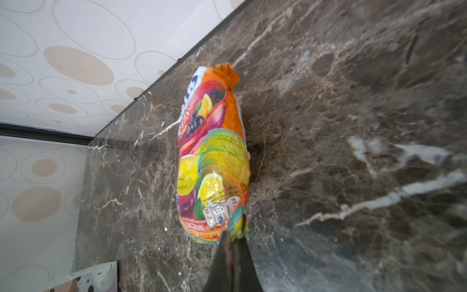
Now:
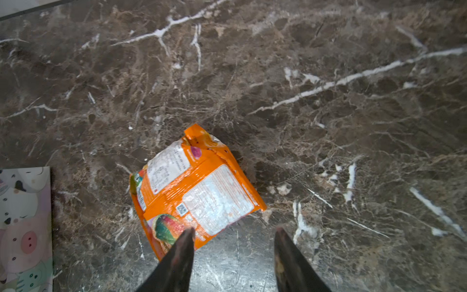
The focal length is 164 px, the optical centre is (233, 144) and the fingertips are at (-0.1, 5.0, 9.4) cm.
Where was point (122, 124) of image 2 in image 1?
[159, 224]
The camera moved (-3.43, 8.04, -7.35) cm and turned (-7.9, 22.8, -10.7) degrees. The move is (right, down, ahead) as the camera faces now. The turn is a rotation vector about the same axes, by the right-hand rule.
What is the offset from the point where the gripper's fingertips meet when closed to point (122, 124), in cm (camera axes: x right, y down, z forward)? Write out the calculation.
In image 1: (159, 224)
Lens distortion: small
Without the rotation = (159, 224) rotated by (7.9, -22.8, 10.7) degrees = (48, 194)
Disparity in x = 48 - 122 = -74 px
Pixels from centre = 48 - 233 = -185 px
Depth = (focal length · move right - pixels from centre · move ahead) / disparity = (164 · (-3.43) - (-185) · (-7.35)) / (-74) = (-562.52 - 1359.75) / (-74) = -1922.27 / (-74) = 26.0 cm
Right of the camera ≈ -17.7 cm
Down from the camera ≈ -2.9 cm
Offset = (right, down, depth) - fingertips = (-17.7, -2.9, 26.0) - (-0.1, 5.0, 9.4) = (-17.6, -7.9, 16.6) cm
Would closing now pinch that exact spot? no
